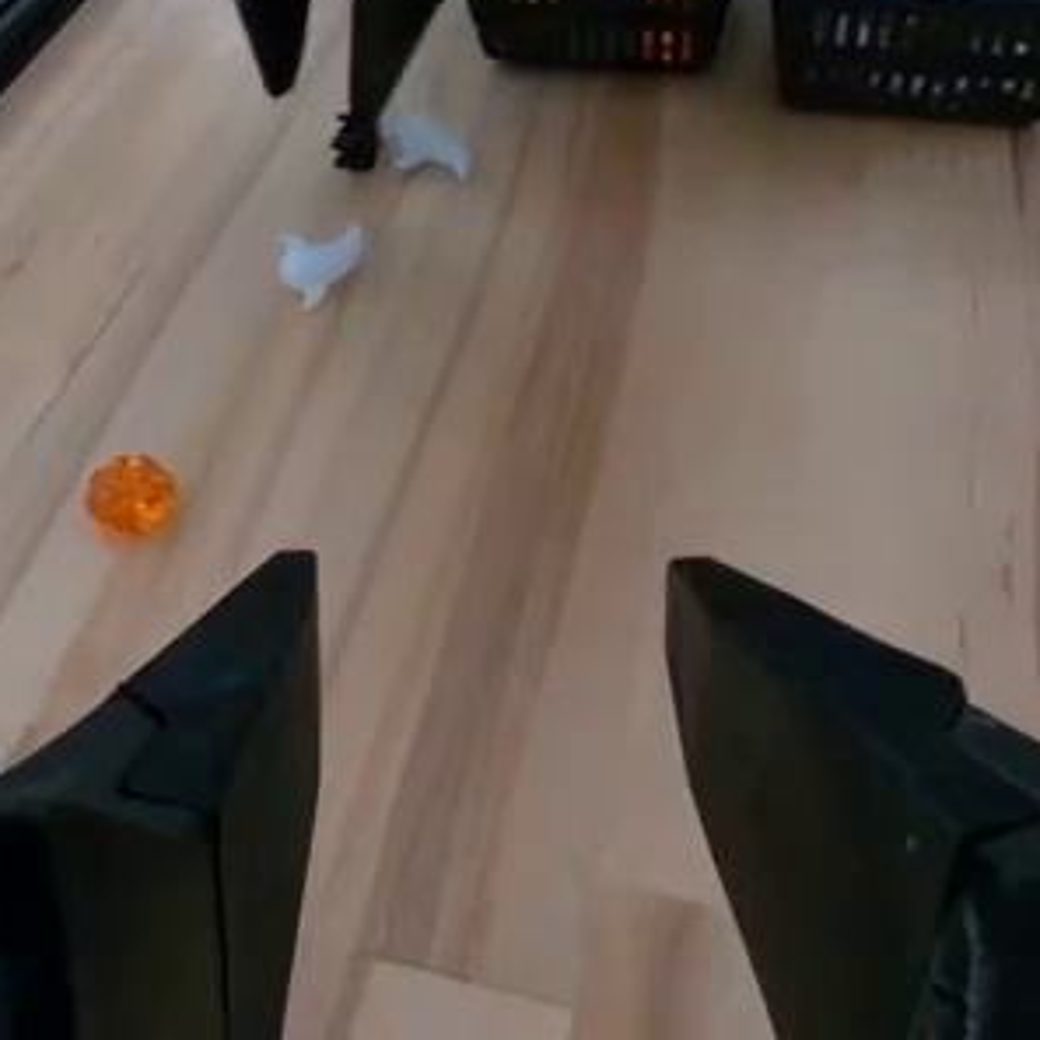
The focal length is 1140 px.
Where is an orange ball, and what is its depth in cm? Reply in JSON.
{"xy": [131, 484], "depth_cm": 30.5}
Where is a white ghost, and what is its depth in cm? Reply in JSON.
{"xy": [316, 264], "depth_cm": 35.9}
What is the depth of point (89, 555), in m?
0.302
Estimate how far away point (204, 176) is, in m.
0.412
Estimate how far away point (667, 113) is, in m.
0.409
